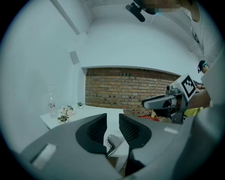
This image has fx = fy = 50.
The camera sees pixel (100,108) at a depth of 70.3 centimetres.
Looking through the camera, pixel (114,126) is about 37.1 centimetres away.
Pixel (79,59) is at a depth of 77.1 centimetres.
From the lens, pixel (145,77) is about 88.7 centimetres away.
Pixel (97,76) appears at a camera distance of 95.4 centimetres.
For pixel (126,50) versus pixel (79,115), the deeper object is pixel (126,50).
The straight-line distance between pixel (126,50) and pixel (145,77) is 61.0 centimetres.
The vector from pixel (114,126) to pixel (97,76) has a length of 84.8 centimetres.
